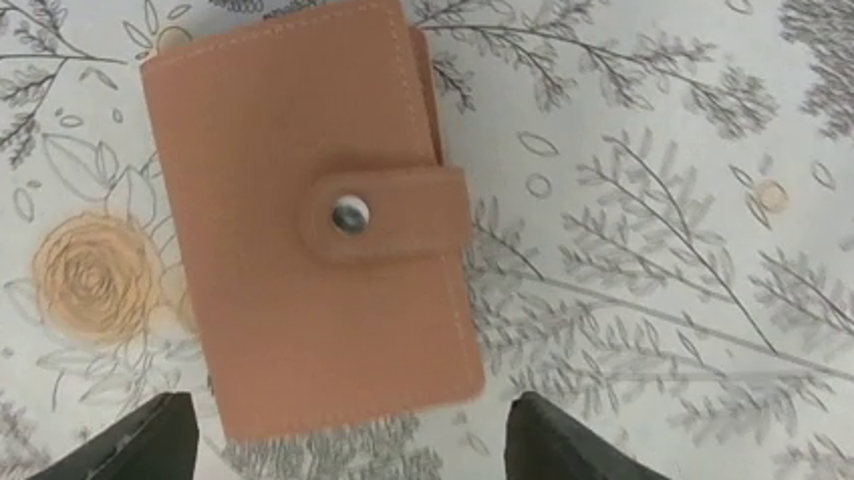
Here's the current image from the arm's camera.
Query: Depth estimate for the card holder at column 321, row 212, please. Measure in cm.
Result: 21.6 cm
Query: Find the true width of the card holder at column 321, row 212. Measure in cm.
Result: 7.4 cm
